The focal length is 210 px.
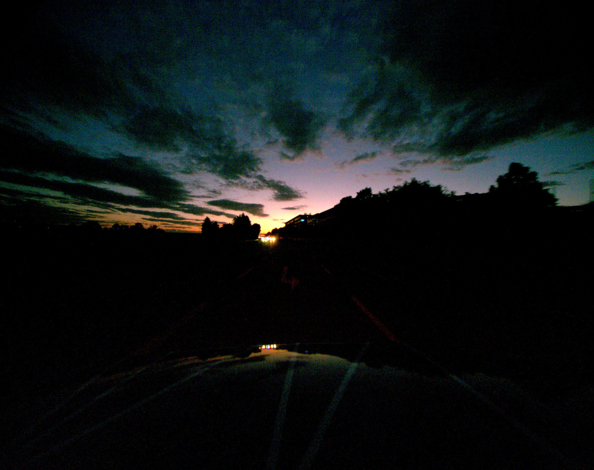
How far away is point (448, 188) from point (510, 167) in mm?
15601

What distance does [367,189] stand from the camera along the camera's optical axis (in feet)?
159

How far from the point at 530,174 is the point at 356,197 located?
90.6 feet

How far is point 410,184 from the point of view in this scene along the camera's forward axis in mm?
32241

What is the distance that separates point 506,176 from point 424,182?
46.8 feet

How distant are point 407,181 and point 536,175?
58.1 ft

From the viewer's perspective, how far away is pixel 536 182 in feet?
99.9

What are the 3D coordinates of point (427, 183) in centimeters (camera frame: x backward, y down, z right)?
(-3172, -816, 1974)

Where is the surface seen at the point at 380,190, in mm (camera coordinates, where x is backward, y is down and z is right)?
(-42547, -9441, 16783)

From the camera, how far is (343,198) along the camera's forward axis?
5614cm

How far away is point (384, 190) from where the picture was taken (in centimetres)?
4110

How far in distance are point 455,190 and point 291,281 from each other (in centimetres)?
2726

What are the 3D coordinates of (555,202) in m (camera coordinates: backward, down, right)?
(-26.57, -4.47, 32.77)

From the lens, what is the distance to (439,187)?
27.1 meters

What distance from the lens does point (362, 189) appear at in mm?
48659

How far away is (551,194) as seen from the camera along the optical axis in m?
29.1

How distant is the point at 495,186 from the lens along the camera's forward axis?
32.3m
